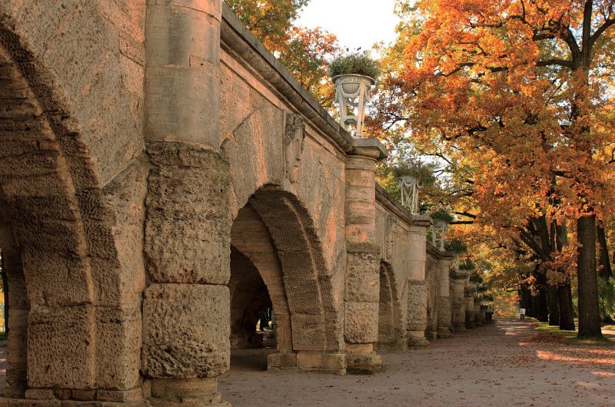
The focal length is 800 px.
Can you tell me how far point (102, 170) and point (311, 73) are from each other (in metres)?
18.9

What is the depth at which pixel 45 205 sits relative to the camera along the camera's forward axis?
486 centimetres

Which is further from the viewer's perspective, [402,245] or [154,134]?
[402,245]

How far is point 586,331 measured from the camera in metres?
19.0

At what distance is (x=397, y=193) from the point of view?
30.1 meters

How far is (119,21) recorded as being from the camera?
5156 millimetres

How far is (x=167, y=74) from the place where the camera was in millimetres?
5547

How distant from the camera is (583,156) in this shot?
17.7m

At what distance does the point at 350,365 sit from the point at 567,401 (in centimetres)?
359

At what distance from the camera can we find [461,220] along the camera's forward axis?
33.4 meters

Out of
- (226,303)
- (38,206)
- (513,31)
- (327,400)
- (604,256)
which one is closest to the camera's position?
(38,206)

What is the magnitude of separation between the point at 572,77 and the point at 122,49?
15.2 metres

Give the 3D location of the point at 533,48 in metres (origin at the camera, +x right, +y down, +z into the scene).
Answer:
(5.08, -3.48, 18.08)

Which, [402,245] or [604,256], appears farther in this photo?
[604,256]

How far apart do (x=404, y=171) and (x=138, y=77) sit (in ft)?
55.8

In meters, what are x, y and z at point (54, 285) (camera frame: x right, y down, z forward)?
(-1.58, 0.51, 5.04)

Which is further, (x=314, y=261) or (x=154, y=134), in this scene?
(x=314, y=261)

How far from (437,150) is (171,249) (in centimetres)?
2510

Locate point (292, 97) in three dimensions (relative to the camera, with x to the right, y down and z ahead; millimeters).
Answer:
(-165, -1174, 8859)

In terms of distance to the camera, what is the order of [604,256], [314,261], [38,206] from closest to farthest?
[38,206], [314,261], [604,256]

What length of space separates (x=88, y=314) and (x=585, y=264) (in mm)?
16282

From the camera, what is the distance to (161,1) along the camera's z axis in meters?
5.58

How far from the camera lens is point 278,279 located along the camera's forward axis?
1088cm
